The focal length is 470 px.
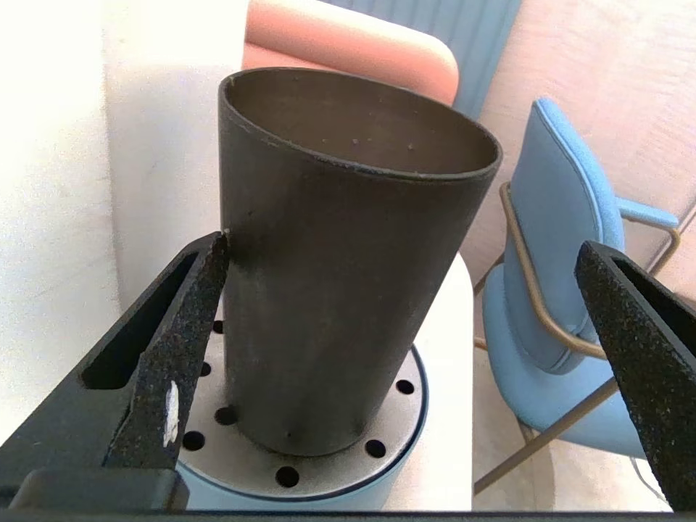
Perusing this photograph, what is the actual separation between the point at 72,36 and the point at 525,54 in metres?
1.122

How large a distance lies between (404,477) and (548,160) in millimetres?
657

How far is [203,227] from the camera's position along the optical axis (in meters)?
0.204

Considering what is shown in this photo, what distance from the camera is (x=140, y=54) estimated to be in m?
0.137

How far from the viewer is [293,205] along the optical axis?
121 millimetres

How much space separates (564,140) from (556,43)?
0.463m

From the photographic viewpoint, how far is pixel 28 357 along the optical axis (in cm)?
15.9

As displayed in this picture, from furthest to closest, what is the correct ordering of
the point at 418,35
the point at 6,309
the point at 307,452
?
the point at 418,35 > the point at 307,452 > the point at 6,309

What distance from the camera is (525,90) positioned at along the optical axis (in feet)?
3.596

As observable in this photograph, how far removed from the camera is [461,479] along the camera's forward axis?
24.0 cm

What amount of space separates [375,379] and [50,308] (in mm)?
110

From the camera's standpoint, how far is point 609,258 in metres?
0.117

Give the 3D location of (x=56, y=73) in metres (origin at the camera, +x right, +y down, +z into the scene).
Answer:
(-0.074, -0.048, 0.122)

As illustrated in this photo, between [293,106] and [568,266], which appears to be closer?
[293,106]

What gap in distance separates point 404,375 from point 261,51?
1024 millimetres

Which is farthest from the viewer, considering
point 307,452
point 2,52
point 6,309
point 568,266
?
point 568,266

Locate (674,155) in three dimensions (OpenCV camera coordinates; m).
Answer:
(0.796, -0.257, 1.124)

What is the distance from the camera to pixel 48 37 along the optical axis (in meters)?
0.118

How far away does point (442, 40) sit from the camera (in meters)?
1.060

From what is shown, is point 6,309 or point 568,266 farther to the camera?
point 568,266

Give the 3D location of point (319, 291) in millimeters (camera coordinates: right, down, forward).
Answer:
(-8, 9, 134)

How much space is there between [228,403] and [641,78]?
1206 millimetres

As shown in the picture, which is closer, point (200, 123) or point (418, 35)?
point (200, 123)
